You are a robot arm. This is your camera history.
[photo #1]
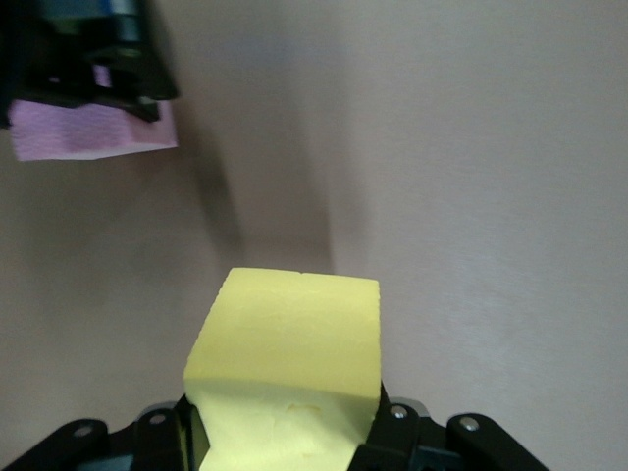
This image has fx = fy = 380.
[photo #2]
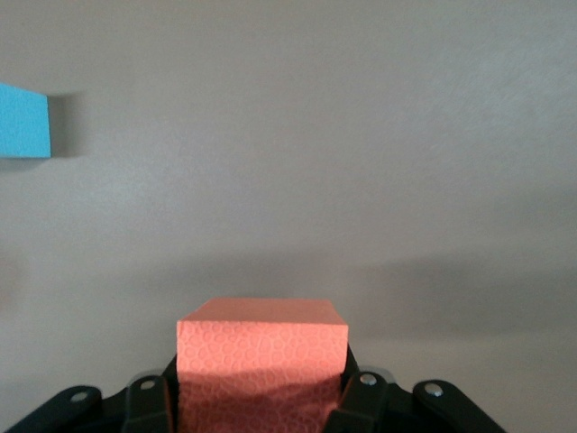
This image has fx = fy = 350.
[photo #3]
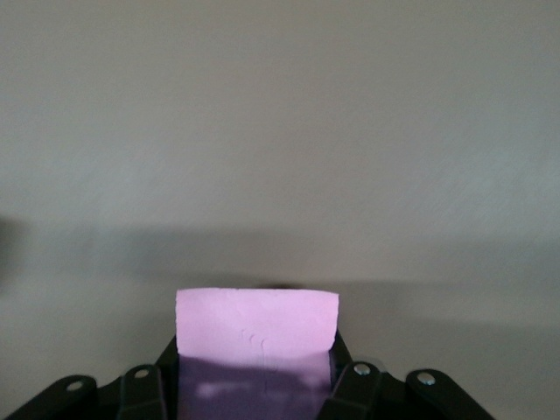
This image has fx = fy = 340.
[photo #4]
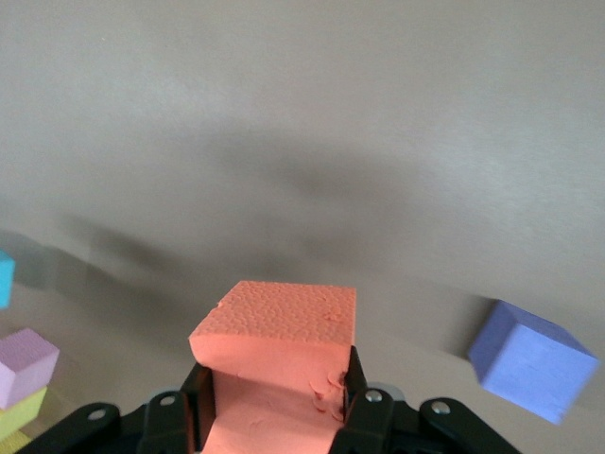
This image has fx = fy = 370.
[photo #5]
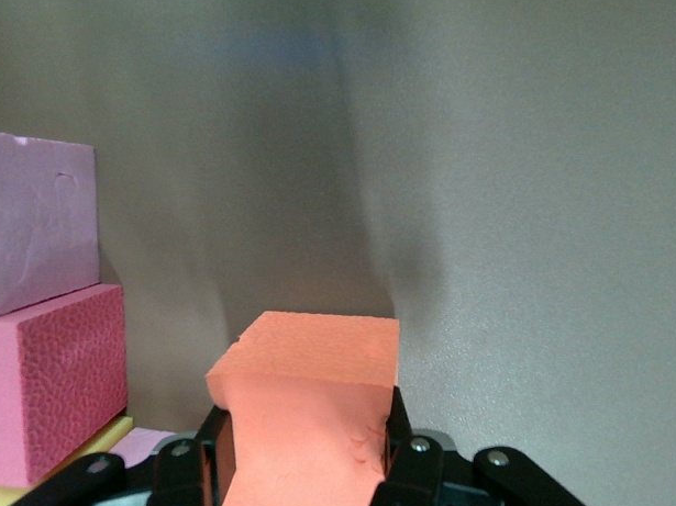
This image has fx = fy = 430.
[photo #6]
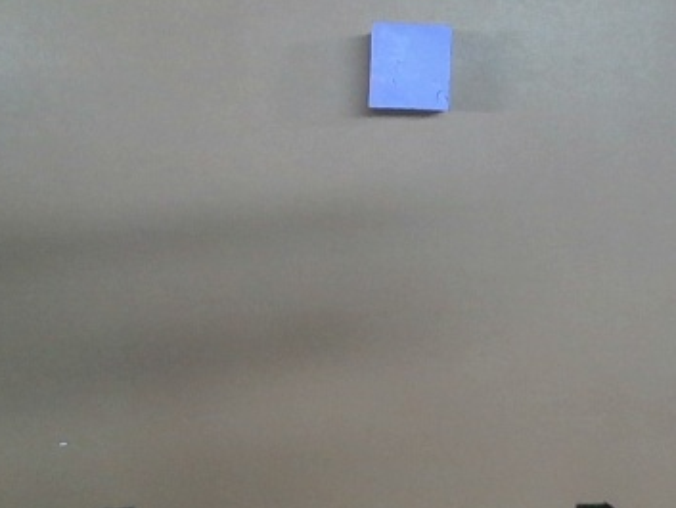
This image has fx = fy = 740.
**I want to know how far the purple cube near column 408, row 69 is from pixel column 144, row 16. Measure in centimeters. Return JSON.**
{"estimate_cm": 22.8}

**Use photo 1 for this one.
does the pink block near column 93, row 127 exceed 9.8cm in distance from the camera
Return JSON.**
{"estimate": true}

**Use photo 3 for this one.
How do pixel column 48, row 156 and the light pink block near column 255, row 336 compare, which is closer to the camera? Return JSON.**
{"estimate": "light pink block near column 255, row 336"}

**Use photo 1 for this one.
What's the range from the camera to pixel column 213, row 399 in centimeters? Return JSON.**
{"estimate_cm": 11.6}

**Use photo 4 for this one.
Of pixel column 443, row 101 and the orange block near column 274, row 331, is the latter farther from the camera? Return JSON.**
{"estimate": false}

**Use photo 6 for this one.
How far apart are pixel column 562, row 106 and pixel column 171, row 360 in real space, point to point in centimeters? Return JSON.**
{"estimate_cm": 40.5}

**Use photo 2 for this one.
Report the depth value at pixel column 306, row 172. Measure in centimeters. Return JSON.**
{"estimate_cm": 29.6}

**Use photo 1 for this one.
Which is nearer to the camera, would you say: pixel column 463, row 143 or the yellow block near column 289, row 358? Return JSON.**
{"estimate": "yellow block near column 289, row 358"}

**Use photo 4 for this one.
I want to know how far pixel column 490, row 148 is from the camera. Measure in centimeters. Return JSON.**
{"estimate_cm": 31.6}

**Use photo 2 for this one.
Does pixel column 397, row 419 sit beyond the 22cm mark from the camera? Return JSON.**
{"estimate": false}

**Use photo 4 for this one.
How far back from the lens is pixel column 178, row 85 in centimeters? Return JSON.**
{"estimate_cm": 39.2}

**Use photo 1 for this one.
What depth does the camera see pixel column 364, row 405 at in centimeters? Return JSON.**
{"estimate_cm": 11.0}

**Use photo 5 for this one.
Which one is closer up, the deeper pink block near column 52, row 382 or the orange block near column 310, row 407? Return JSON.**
{"estimate": "orange block"}

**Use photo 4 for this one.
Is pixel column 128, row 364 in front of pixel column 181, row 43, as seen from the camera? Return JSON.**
{"estimate": false}

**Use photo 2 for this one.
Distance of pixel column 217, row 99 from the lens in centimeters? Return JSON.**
{"estimate_cm": 30.4}

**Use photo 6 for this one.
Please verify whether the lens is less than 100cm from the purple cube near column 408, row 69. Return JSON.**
{"estimate": true}

